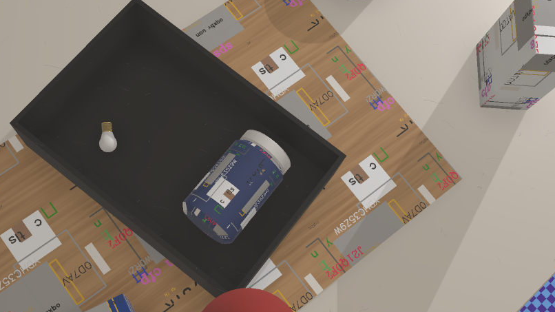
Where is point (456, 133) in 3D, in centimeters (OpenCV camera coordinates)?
(22.3, -2.8, 86.1)

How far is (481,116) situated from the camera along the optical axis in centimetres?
87.1

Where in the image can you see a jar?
[237, 186]

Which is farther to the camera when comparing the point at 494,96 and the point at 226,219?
the point at 494,96

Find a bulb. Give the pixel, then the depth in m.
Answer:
(107, 138), 0.784 m

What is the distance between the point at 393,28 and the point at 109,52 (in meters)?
0.360

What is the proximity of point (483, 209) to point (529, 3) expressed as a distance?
0.803 feet

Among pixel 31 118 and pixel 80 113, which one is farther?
pixel 80 113

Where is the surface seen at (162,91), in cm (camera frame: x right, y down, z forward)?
(-13.9, -7.7, 82.9)

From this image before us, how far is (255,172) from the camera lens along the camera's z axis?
740 mm

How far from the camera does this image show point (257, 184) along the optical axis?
74.1 cm

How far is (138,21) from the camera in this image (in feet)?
2.696

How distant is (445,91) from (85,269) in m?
0.487

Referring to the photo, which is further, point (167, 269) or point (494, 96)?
point (494, 96)

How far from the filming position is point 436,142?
85.4 centimetres

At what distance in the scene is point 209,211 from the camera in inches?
28.36

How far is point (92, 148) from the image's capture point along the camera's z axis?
2.620 feet

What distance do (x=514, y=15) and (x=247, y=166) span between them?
13.76 inches

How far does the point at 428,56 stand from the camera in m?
0.889
